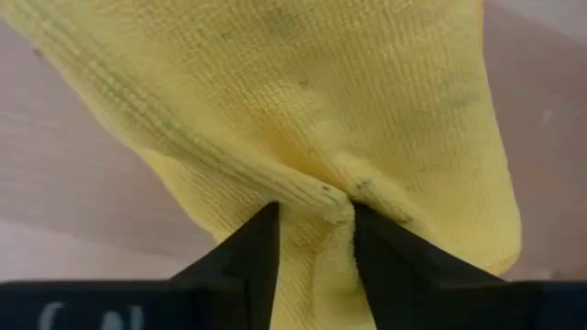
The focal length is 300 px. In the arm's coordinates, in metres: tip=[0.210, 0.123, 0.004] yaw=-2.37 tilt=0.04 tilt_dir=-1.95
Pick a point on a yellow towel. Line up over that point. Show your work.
Yellow towel: pixel (339, 198)
Spot straight below the gripper: (323, 216)
Gap right in the picture ≈ 0.003 m
Gap up in the picture ≈ 0.012 m
Picture right, in the arm's axes = (cos(yaw), sin(yaw)) = (cos(-2.37), sin(-2.37)) = (-0.717, -0.697)
Picture up, in the arm's axes = (-sin(yaw), cos(yaw)) = (0.697, -0.717)
Move = gap right * picture right + gap up * picture up = 0.003 * (-0.717, -0.697) + 0.012 * (0.697, -0.717) = (0.006, -0.011) m
New position = tip + move = (0.210, 0.123) + (0.006, -0.011) = (0.216, 0.112) m
Distance to move = sqrt(0.006^2 + (-0.011)^2) = 0.013 m
Lined up to begin with (within 0.02 m)? 0.013 < 0.02, so yes
